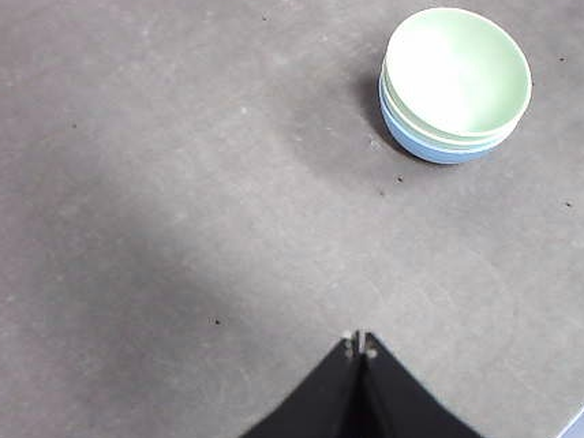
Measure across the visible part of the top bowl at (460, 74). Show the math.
Actual span ≈ 13.6 cm
Edge pixels: (405, 19), (508, 122)
Apparent span = √((508 − 405)² + (122 − 19)²) = 146 px
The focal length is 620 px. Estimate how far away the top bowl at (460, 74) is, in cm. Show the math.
Depth = focal length × actual span / apparent span = 620 × 13.6 / 146 = 57.8 cm
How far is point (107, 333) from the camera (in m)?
0.504
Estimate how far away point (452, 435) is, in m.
0.088
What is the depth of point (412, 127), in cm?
57.1
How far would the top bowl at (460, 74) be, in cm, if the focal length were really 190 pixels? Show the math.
Depth = focal length × actual span / apparent span = 190 × 13.6 / 146 = 17.7 cm
